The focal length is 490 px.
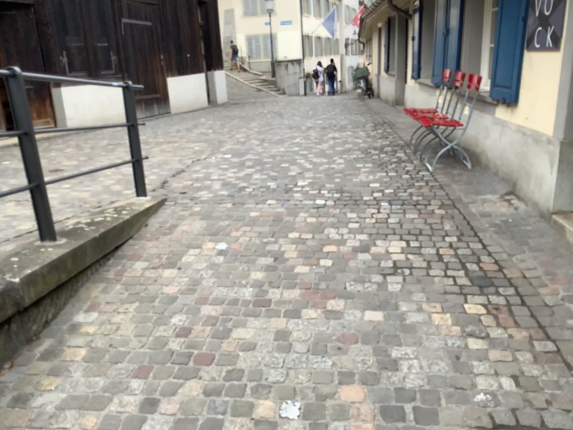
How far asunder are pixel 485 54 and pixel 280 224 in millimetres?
2535

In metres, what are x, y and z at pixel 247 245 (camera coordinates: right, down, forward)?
(-0.27, 0.21, 3.44)

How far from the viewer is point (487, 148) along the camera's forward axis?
4554 millimetres

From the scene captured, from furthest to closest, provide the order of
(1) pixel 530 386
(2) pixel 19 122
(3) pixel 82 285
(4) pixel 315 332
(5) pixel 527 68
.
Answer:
(5) pixel 527 68 > (3) pixel 82 285 > (2) pixel 19 122 > (4) pixel 315 332 > (1) pixel 530 386

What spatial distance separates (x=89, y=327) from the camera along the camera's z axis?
2.55 metres

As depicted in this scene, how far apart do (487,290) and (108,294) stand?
2.15 metres

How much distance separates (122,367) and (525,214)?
2933 millimetres

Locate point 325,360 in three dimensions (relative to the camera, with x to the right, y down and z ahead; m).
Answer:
(0.17, 0.66, 2.22)

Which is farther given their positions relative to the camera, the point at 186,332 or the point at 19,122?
the point at 19,122

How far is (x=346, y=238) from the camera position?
3482 millimetres

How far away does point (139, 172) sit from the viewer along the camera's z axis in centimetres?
429

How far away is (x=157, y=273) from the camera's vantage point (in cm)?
309

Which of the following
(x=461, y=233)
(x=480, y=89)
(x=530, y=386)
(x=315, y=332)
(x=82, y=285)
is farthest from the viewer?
(x=480, y=89)

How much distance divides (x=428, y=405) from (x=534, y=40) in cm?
286

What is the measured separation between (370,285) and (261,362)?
0.89 m

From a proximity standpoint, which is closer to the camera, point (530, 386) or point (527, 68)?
point (530, 386)

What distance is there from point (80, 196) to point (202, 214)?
133 cm

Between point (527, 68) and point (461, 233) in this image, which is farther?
point (527, 68)

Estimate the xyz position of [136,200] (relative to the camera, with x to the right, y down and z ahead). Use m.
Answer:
(-1.26, -0.12, 4.15)

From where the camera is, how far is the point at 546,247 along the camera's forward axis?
122 inches

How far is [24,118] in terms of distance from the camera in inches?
106

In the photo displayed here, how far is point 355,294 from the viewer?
274 centimetres

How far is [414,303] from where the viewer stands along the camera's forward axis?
2.62m
